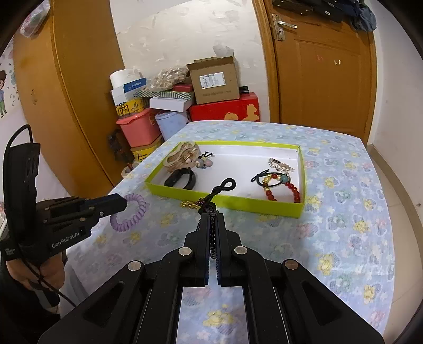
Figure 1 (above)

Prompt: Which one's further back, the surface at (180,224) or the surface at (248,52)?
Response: The surface at (248,52) is further.

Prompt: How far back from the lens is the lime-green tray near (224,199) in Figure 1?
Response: The camera is 23.4 cm from the lime-green tray near (224,199) in Figure 1.

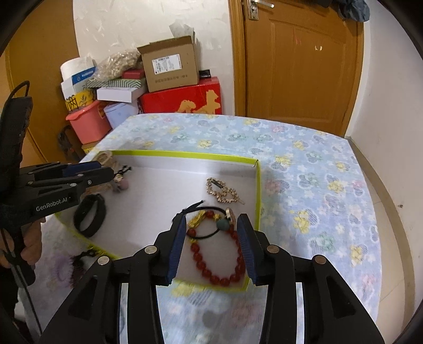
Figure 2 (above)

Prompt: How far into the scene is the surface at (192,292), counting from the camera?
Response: The surface at (192,292) sits about 12.5 cm away.

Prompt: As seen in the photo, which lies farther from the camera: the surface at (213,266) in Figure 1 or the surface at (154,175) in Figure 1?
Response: Farther: the surface at (154,175) in Figure 1

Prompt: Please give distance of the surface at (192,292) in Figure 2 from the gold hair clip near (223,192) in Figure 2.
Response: It comes to 12.0 cm.

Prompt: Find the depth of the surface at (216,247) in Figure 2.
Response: Depth: 15.4 cm.

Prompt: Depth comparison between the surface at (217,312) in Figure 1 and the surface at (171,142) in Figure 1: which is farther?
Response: The surface at (171,142) in Figure 1 is further away.

